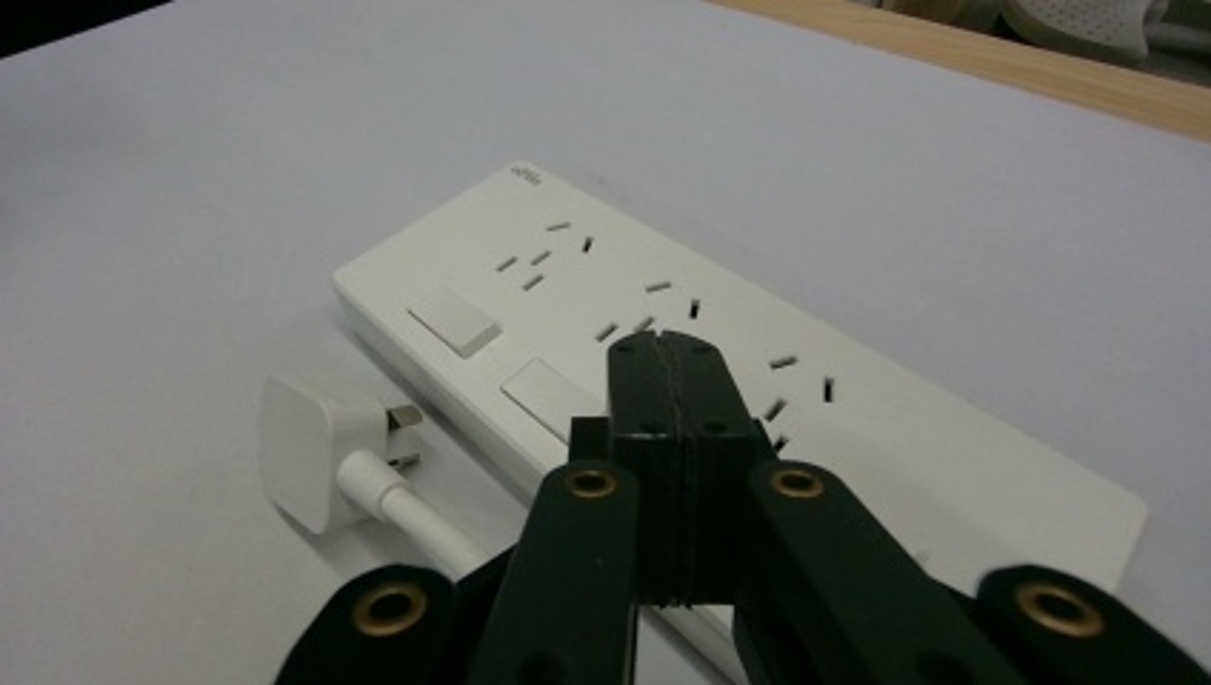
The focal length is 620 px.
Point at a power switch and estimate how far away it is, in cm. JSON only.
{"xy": [461, 323], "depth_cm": 17.9}
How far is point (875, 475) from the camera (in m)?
0.144
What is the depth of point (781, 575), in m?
0.063
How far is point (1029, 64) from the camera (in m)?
0.347
